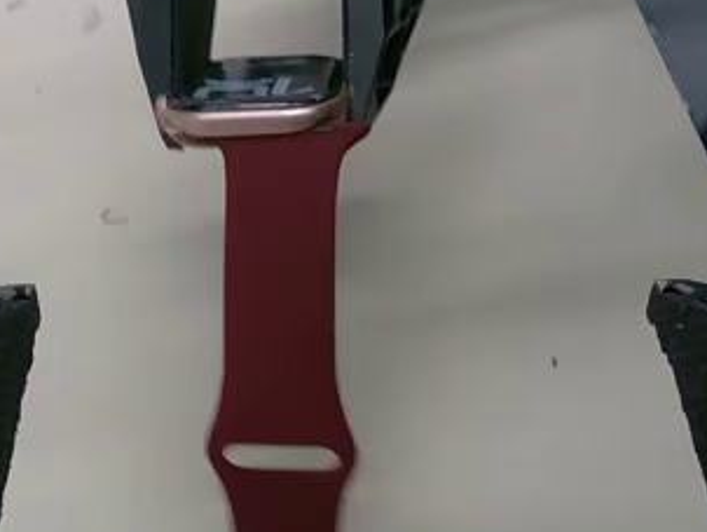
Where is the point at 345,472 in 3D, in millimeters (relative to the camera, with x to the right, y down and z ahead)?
(-2, 38, 174)

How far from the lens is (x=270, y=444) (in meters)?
0.175

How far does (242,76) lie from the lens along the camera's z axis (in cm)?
19.0

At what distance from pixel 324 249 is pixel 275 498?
48 millimetres

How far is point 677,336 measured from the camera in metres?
0.102

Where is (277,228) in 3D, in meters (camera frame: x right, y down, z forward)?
(-0.015, -0.007, 0.179)

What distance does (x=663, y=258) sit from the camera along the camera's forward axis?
25.9 cm

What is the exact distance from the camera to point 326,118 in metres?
0.179

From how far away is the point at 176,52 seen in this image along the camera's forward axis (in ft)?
0.651

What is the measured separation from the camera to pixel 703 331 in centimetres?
9.6

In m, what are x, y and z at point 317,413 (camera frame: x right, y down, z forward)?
(-0.007, 0.028, 0.175)

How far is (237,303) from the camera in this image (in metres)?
0.178

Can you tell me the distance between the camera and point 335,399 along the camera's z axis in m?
0.175
